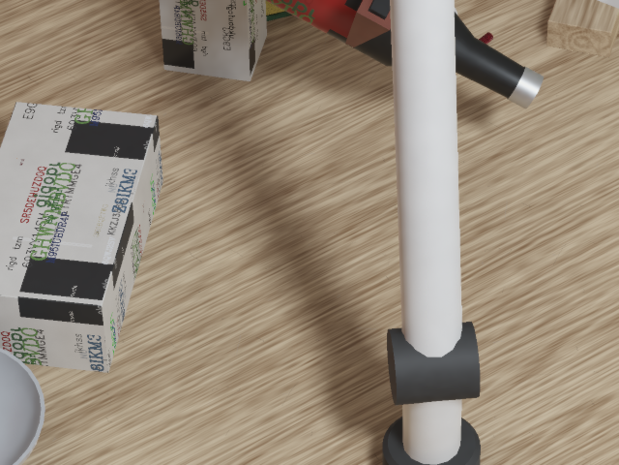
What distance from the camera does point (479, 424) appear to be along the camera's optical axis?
2.09 metres

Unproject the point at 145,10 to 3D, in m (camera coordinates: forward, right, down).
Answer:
(2.443, -0.145, -0.197)

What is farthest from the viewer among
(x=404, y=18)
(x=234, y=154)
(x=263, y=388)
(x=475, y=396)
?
(x=234, y=154)

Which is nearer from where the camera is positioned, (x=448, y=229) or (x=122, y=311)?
(x=448, y=229)

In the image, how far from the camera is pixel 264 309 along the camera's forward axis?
7.158 feet

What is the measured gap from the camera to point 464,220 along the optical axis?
7.377 feet

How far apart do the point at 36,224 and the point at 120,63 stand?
0.944 ft

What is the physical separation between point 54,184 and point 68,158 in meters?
0.03

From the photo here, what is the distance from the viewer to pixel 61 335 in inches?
83.23

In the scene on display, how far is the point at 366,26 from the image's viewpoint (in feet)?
6.86

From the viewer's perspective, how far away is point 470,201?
226.4 cm

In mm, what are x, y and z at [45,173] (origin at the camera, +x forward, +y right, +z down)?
(2186, -209, -46)

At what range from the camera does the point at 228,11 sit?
232.1 centimetres

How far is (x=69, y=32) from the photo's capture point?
2423 mm

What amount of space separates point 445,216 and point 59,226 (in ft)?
1.25

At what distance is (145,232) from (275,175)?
5.07 inches
